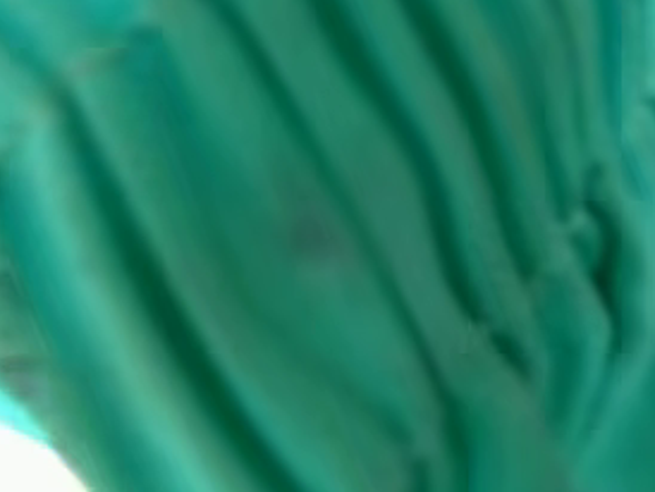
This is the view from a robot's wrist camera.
Query: The spot at pixel (268, 400): less than 0.1m from camera? True or false?
Result: true
Query: How distant is the spot at pixel (25, 132) from the spot at pixel (323, 474)? Give it in metres. Number only.
Result: 0.03
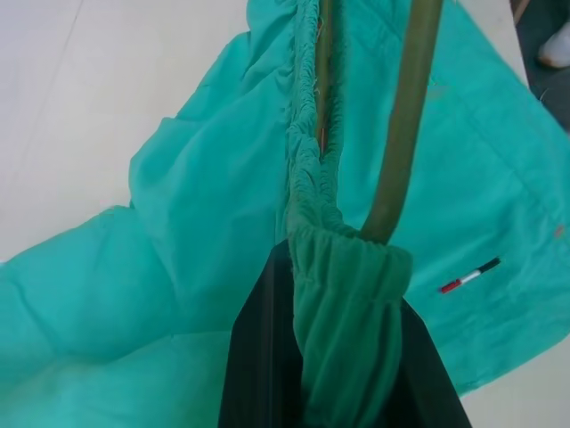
Query: The spot at pixel (100, 48): less than 0.2m from camera? True or false?
Result: false
Query: How distant is the shorts at (356, 303) from the spot at pixel (503, 313)? Give it in metres. Number only.
Result: 0.18
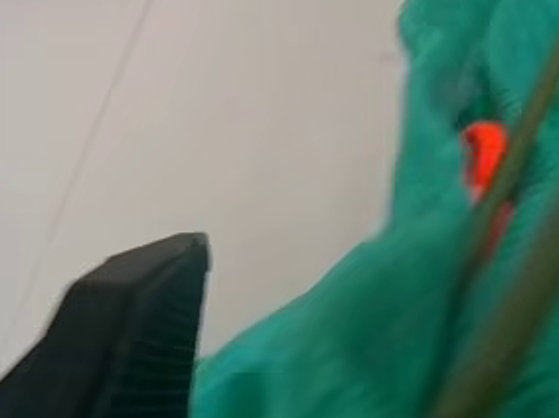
Query: The spot at pixel (62, 174): less than 0.5m from camera? True or false?
Result: true
Query: How distant is the spot at pixel (133, 4) from the spot at pixel (48, 413)? Give it in metres. Number only.
Result: 0.33
